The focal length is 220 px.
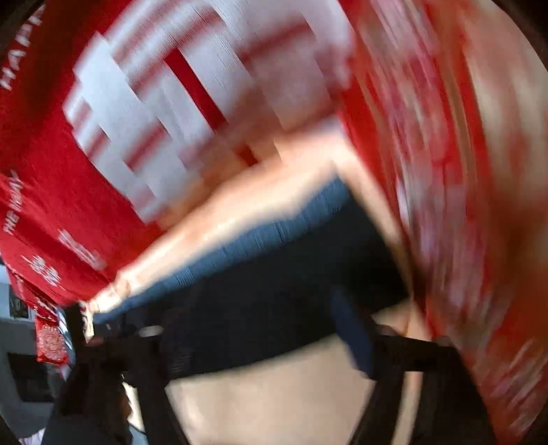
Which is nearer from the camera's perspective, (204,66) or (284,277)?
(204,66)

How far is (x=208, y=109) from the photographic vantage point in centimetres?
20.4

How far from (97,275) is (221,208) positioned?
0.442m

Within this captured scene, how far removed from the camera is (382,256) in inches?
7.78

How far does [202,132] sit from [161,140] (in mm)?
51

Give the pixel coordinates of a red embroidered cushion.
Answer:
[432,168]

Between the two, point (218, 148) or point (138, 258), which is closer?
point (218, 148)

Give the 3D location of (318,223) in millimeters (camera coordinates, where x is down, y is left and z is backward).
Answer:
(1, -49, -239)

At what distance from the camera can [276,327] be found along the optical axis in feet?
0.731

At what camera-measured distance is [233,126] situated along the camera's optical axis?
0.755 feet

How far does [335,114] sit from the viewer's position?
248mm

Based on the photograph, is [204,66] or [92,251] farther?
[92,251]

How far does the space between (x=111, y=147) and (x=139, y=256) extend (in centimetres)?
26.9

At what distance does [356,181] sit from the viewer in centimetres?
23.3

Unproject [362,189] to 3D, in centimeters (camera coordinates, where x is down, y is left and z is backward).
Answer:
(-3.7, -9.9, -22.8)

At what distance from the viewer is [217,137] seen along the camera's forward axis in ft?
0.779

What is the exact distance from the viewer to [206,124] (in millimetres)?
218

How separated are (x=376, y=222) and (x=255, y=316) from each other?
17.2 cm
